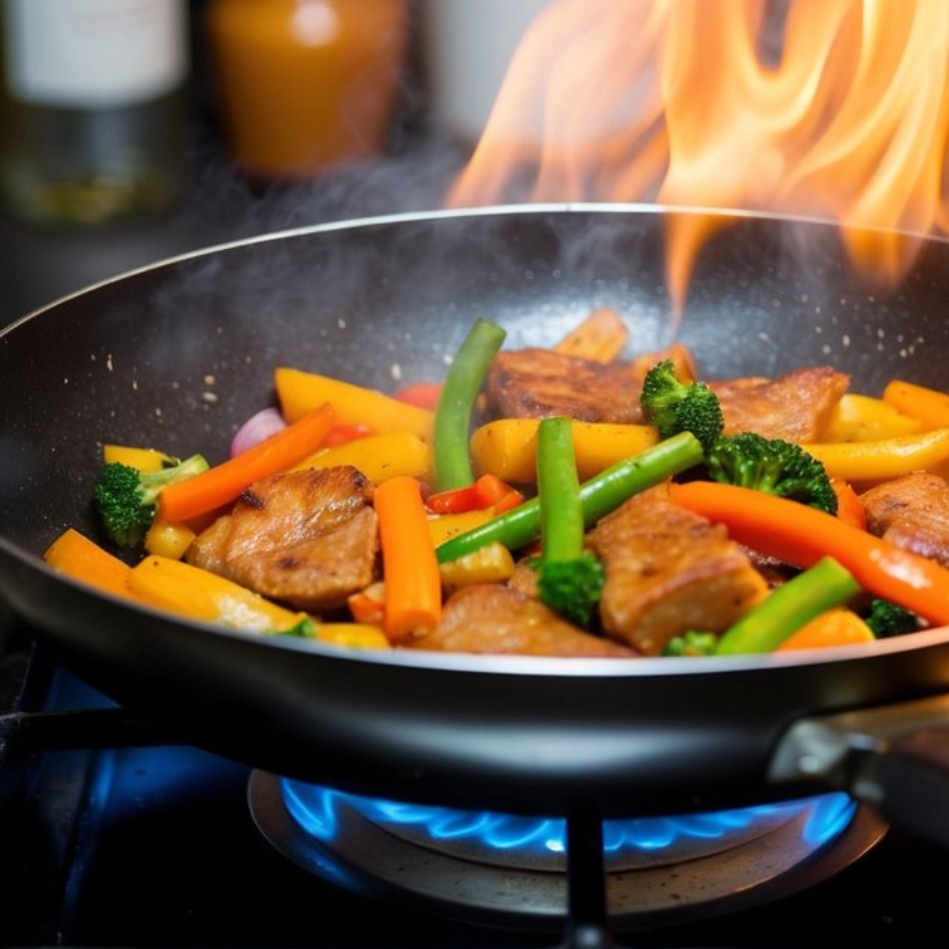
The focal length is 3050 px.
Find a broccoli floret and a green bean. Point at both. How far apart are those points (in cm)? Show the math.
Broccoli floret: pixel (772, 470), depth ≈ 67.8 cm
Green bean: pixel (589, 496), depth ≈ 68.8 cm
Difference across the image ≈ 4.1 cm
Depth difference = 68.8 - 67.8 = 1.0 cm
Distance = sqrt(difference across the image^2 + depth difference^2) = sqrt(4.1^2 + 1.0^2) = 4.2 cm
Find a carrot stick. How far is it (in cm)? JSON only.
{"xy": [845, 546], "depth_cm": 65.1}
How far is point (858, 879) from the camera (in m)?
0.64
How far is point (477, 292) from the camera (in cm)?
81.7
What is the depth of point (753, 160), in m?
0.84
